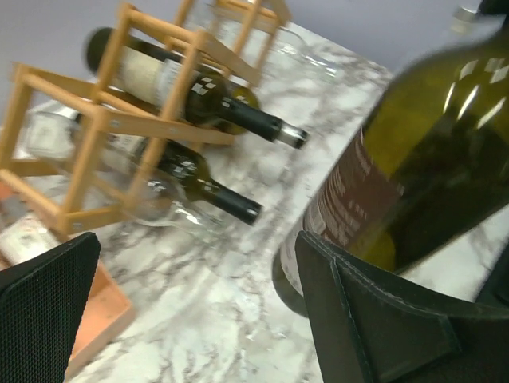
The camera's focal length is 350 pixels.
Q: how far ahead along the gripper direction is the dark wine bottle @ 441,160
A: The dark wine bottle @ 441,160 is 0.030 m ahead.
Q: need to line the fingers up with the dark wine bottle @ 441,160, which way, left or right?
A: The dark wine bottle @ 441,160? right.
